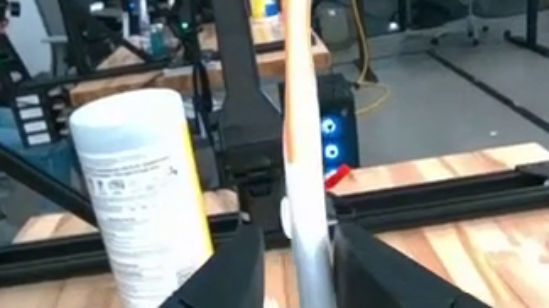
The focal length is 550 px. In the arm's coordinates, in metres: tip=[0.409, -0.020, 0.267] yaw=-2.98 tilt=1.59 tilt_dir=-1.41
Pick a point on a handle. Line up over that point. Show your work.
Handle: at (301, 198)
Where the gripper would land: (313, 278)
Error right in the image ≈ 0.000 m
Error up in the image ≈ 0.010 m
Image right, in the arm's axes = (cos(yaw), sin(yaw)) = (cos(-2.98), sin(-2.98)) = (-0.987, -0.161)
Image up, in the arm's axes = (-sin(yaw), cos(yaw)) = (0.161, -0.987)
Move = error right * image right + error up * image up = 0.000 * (-0.987, -0.161) + 0.010 * (0.161, -0.987) = (0.002, -0.010) m
Goal = tip + move = (0.409, -0.020) + (0.002, -0.010) = (0.411, -0.030) m
Length of the move = sqrt(0.002^2 + (-0.010)^2) = 0.010 m
Already lined up (within 0.02 m)? 0.010 < 0.02, so yes
